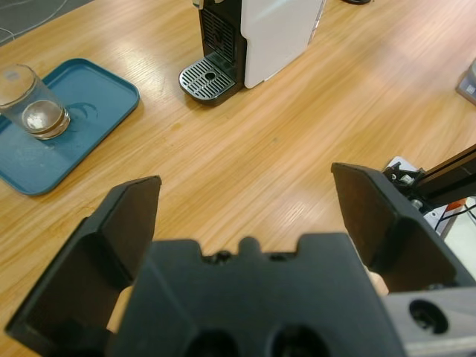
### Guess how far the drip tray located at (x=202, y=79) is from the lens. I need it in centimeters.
38.4

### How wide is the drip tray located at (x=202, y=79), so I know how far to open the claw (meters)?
0.088

